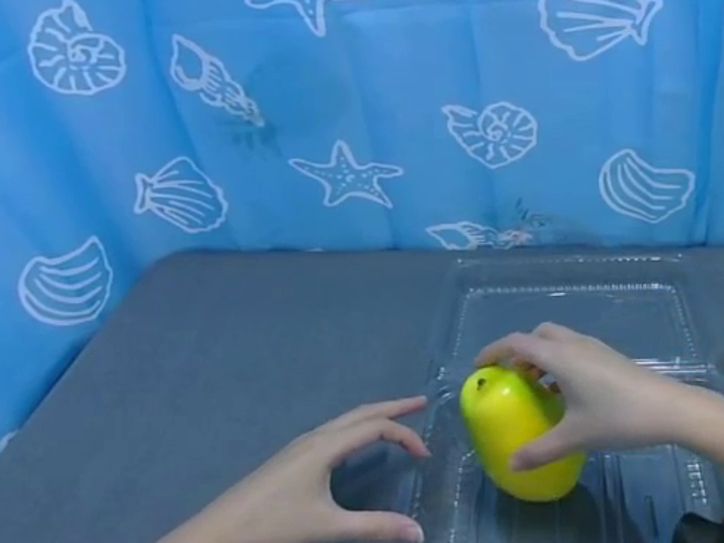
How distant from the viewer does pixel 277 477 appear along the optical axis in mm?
430

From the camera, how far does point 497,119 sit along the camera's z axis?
608mm

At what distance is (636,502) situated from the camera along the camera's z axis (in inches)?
18.31

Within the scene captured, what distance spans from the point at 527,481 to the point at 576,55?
0.367m

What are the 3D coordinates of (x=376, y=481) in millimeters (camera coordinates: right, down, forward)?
(14, 164, 533)

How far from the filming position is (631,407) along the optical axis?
361mm

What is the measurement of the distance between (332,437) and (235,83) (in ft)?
1.228

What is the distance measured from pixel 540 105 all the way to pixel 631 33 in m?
0.108

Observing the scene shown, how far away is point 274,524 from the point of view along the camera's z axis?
0.410m

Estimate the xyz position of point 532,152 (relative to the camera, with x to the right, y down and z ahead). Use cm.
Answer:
(15.5, -12.2, 62.8)

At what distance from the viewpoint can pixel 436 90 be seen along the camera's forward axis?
604 millimetres

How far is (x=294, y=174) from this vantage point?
2.338 ft

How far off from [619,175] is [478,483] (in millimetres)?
320

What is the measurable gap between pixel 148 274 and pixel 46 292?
11.8 centimetres

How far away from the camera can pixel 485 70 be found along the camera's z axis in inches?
22.74

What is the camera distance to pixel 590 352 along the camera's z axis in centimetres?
38.6

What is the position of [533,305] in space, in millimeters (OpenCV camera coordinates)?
(154, 36, 629)
